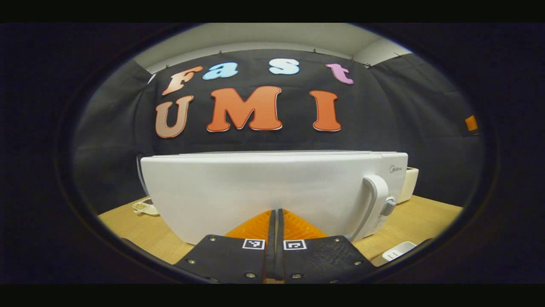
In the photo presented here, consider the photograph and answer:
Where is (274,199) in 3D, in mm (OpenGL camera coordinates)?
(2, -54, -144)

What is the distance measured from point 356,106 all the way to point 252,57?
2.373 ft

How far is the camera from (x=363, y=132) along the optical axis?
659 mm

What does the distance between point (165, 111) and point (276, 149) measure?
0.752 meters

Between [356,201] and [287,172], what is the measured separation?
10.6 cm

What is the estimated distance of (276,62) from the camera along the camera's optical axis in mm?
632

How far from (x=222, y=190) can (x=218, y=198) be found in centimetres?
1.5

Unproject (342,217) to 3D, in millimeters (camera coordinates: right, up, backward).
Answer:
(93, -94, -149)

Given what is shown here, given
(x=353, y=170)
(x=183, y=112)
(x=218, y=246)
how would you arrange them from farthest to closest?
(x=183, y=112) → (x=353, y=170) → (x=218, y=246)

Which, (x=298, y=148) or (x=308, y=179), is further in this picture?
(x=298, y=148)

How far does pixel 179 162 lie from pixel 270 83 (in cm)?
67.6

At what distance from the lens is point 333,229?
154 millimetres

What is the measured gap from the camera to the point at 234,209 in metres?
0.148

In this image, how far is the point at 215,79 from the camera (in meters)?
0.633

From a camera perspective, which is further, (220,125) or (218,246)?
(220,125)

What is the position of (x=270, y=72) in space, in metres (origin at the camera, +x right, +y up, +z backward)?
(-0.016, 0.532, -0.633)

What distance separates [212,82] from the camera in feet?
2.073

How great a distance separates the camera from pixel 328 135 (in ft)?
2.156

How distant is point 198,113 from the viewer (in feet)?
2.075

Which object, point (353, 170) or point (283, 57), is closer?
point (353, 170)

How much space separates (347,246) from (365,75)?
3.638ft

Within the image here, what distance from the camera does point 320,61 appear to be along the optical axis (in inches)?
24.99

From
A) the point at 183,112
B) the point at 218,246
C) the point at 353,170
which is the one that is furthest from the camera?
the point at 183,112
